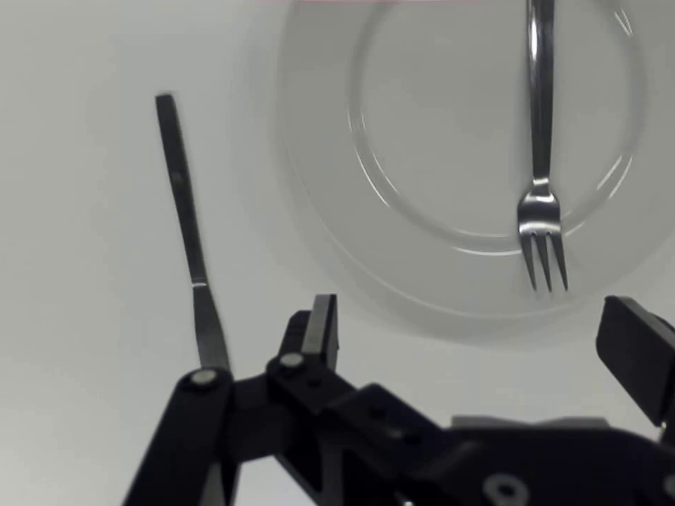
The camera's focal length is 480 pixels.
Q: From where the camera stands, is point (662,328) or the slim metal table knife near (188,225) closer?
A: point (662,328)
Q: Quick check: how far is the slim metal table knife near (188,225) from point (581,273), in cm?
A: 24.6 centimeters
Q: From this vantage point, how far off is the three-tined metal fork near (540,141), in cm?
A: 28.5 centimeters
